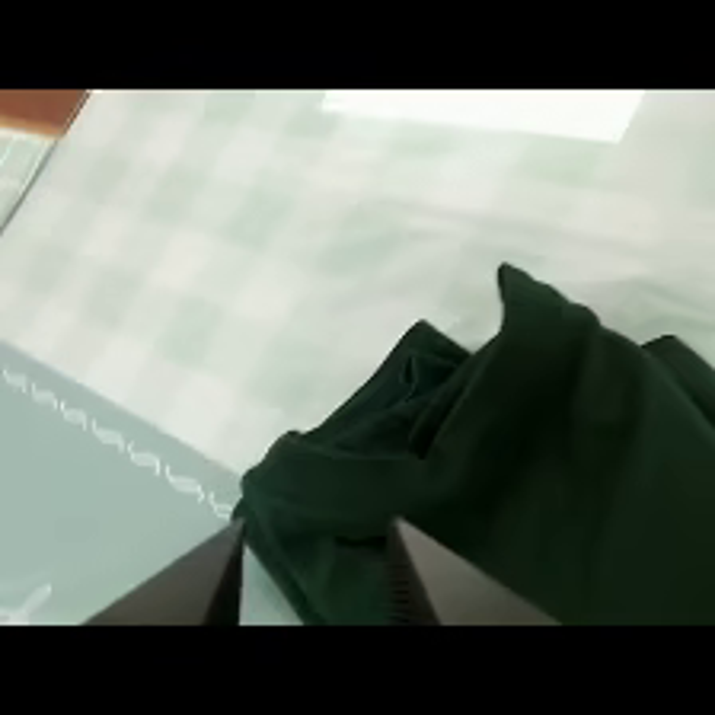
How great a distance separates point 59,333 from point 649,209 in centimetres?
35.4

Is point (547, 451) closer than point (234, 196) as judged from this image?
Yes

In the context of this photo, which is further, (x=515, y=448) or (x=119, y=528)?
(x=119, y=528)

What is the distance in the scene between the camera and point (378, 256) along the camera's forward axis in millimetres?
364

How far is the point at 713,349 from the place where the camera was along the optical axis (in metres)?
0.268

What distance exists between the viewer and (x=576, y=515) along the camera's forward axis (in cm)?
26.6

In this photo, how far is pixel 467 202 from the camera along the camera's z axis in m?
0.348

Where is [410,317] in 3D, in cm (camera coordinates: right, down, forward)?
(4.7, -3.7, 34.2)

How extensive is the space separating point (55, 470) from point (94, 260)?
0.476 ft

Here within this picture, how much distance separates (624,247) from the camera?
0.977ft

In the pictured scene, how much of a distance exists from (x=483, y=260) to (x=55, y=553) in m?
0.278

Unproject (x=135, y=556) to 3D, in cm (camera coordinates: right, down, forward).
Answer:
(-9.0, 8.3, 37.9)

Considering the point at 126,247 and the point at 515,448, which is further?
the point at 126,247

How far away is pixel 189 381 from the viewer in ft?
1.321

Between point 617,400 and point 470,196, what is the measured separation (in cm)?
13.2

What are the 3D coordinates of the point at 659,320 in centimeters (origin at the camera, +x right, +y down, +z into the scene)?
(13.3, -2.9, 28.0)

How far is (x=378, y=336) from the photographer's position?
13.68 inches

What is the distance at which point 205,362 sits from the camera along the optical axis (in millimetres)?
401

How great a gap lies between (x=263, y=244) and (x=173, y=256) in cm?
6.8

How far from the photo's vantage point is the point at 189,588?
0.147 m

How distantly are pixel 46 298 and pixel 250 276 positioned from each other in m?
0.174
